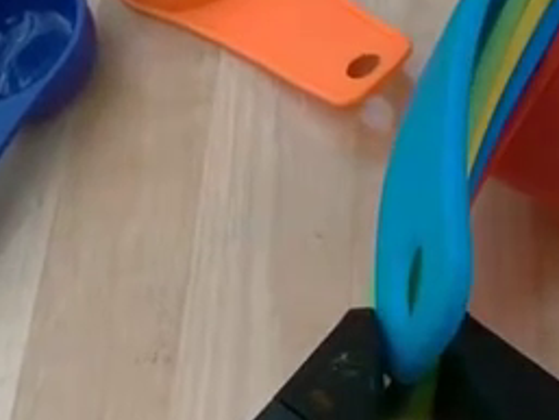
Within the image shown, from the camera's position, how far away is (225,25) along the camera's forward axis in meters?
0.228

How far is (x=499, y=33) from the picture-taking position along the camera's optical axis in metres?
0.101

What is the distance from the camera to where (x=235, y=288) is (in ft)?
0.640

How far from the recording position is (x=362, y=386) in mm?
78

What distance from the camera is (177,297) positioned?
198mm

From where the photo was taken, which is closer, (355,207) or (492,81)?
(492,81)

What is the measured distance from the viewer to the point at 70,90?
0.228 m

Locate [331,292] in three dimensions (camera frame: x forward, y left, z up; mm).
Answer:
(187, -14, -22)

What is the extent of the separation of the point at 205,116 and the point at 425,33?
7.1 centimetres

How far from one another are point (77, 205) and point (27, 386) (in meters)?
0.055

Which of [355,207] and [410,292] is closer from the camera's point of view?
[410,292]

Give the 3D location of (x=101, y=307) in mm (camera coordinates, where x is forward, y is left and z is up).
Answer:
(204, 50, -28)

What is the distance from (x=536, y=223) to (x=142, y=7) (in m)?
0.145

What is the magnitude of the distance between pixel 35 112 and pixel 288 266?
9.1 cm

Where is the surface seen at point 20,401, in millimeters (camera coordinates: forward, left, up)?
(199, 71, -53)

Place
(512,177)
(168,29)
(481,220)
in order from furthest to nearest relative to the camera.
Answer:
(168,29) → (481,220) → (512,177)

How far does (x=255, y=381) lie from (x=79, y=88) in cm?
11.6

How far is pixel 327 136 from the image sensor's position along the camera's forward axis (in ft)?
0.677

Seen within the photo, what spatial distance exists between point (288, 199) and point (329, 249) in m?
0.020

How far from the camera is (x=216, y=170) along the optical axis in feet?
0.694

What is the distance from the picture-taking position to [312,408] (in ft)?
0.239

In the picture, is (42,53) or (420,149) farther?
(42,53)

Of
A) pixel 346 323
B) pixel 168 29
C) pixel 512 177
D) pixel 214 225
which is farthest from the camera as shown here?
pixel 168 29
